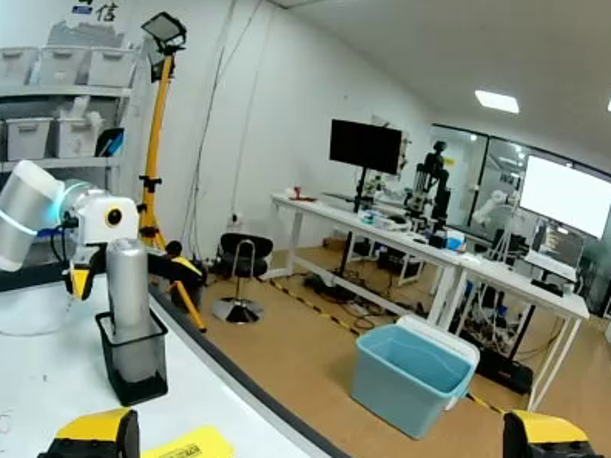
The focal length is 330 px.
Q1. How far away does the holder at column 141, row 361 sit from the point where this was shot (meters)? Return JSON.
A1. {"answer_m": 0.33}

Q2. What's the distance to the spot at pixel column 317, row 301 from the camera position (meters)? Return JSON.
A2. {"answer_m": 2.58}

Q3. What's the camera's distance to the spot at pixel column 252, row 141 (meters)? Return JSON.
A3. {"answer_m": 3.01}

Q4. I'm checking: the spot at pixel column 513, row 50 further than 3.7 m from the camera? Return JSON.
A4. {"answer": false}

